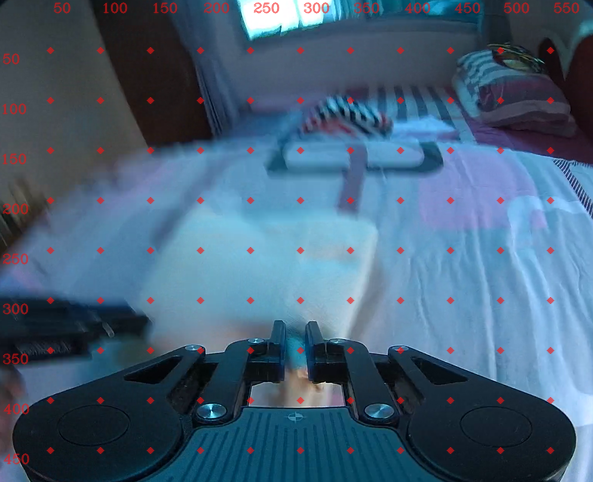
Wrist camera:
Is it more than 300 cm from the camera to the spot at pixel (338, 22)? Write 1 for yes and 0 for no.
0

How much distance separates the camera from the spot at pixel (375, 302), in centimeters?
Looks like 20.8 cm.

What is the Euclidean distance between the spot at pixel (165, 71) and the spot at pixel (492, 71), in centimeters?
approx 222.8 cm

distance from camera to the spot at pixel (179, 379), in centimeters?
6.5 cm, roughly.

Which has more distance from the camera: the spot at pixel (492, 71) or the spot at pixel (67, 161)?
I think the spot at pixel (67, 161).

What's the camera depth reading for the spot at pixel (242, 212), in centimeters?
Around 33.9 cm.

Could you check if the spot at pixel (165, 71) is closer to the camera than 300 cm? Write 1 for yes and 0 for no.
1

